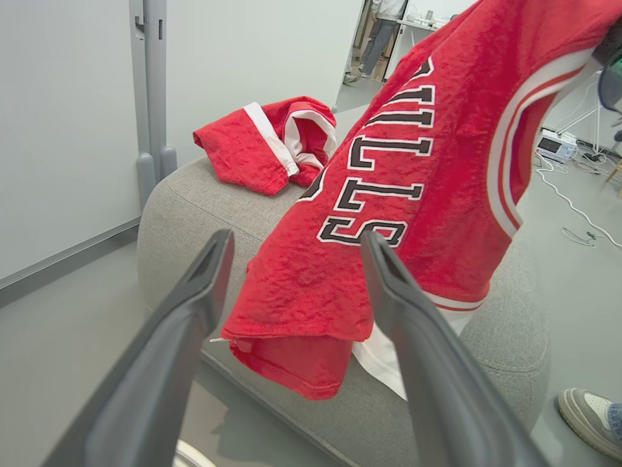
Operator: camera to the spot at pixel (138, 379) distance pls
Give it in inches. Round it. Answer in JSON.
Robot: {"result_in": 2}
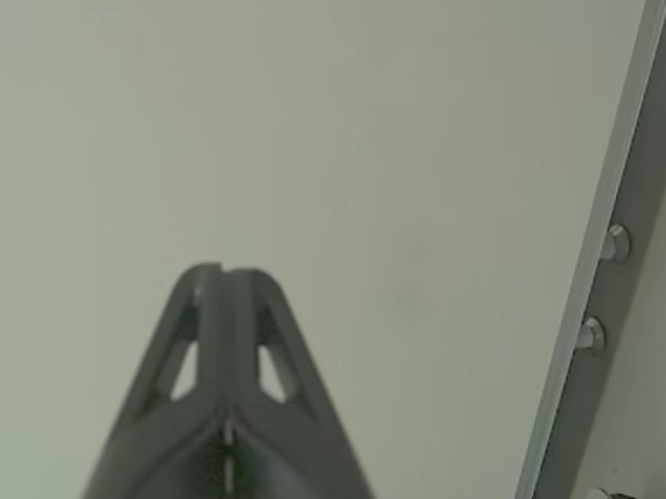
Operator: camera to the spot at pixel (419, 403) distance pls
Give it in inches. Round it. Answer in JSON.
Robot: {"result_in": 34}
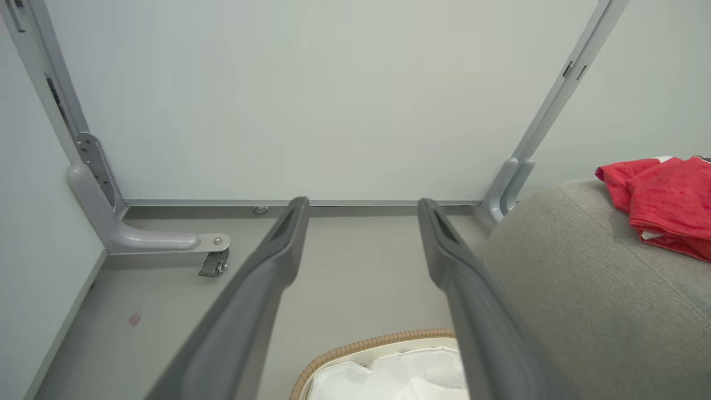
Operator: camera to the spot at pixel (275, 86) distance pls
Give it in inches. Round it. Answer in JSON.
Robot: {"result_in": 19}
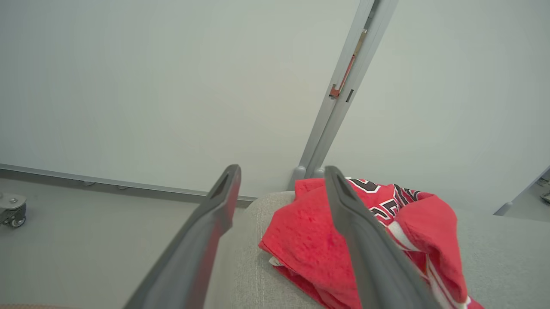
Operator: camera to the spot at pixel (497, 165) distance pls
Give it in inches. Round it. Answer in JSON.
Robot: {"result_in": 29}
